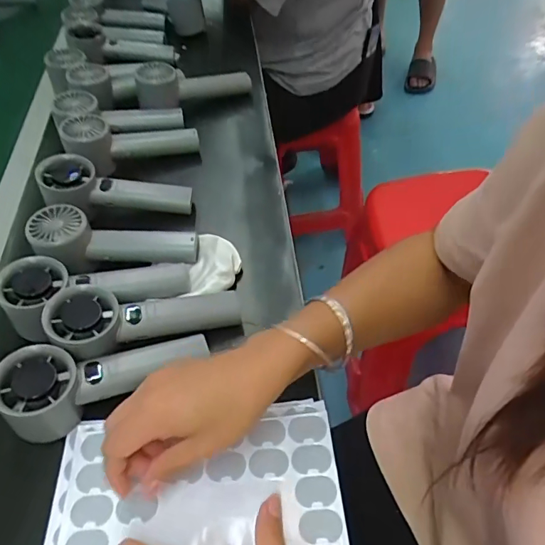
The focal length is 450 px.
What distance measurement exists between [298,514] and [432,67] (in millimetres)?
2228

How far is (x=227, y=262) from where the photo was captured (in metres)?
0.441

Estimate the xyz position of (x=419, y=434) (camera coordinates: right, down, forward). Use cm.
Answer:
(14.8, 16.3, 44.9)

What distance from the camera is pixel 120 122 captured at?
1.933ft

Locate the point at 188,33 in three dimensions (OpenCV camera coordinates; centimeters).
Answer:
(-16.1, -45.9, 85.9)

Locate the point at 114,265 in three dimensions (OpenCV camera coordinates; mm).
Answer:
(-159, -7, 449)

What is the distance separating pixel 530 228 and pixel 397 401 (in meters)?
0.296

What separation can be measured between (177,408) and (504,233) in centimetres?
23.4

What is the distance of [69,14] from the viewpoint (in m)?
0.754

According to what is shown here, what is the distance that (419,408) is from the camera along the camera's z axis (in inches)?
18.77

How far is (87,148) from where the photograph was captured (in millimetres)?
540

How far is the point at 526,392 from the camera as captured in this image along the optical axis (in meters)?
0.228

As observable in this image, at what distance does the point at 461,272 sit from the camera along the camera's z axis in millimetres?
358

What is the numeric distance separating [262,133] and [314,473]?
17.75 inches

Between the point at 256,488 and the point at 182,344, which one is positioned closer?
the point at 256,488

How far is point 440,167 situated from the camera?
2.474 meters

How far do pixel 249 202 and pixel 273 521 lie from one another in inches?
13.75

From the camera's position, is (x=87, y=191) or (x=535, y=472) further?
(x=87, y=191)

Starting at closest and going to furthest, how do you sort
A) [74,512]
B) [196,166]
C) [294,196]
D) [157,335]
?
[74,512]
[157,335]
[196,166]
[294,196]

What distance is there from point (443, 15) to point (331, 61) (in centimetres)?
60.9

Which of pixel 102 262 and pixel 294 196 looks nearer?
pixel 102 262

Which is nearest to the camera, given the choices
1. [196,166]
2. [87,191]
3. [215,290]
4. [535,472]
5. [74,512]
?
[535,472]

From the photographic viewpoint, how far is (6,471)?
0.340m
